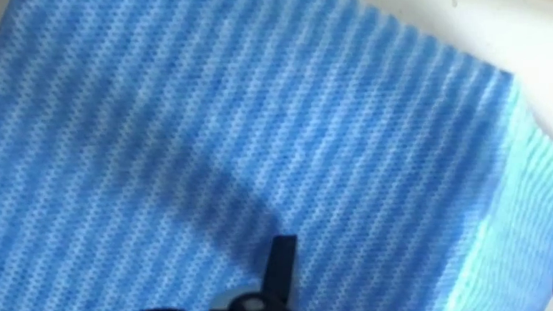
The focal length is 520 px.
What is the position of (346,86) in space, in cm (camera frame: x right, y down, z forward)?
(2.0, -2.0, 15.3)

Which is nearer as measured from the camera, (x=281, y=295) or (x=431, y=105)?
(x=281, y=295)

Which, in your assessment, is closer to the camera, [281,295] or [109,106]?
[281,295]

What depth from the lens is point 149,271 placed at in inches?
6.08

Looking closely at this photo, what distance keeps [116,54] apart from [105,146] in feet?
0.080

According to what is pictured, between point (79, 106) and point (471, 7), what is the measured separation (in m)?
0.149

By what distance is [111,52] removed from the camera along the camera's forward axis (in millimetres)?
144

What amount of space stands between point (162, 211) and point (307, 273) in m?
0.047

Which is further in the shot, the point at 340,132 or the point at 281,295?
the point at 340,132

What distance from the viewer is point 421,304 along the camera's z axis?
15.5 cm

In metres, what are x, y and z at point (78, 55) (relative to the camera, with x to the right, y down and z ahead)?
(-0.050, -0.025, 0.143)

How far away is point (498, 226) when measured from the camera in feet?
0.554

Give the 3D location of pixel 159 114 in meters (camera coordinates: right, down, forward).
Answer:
(-0.031, -0.011, 0.148)

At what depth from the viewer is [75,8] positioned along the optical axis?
141 millimetres

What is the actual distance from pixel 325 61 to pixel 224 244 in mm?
61

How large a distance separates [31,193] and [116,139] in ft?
0.086

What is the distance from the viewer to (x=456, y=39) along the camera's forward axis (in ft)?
0.679

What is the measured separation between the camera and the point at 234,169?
153 mm

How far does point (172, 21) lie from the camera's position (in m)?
0.146

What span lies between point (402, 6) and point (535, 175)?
0.271ft

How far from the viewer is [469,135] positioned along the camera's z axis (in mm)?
155
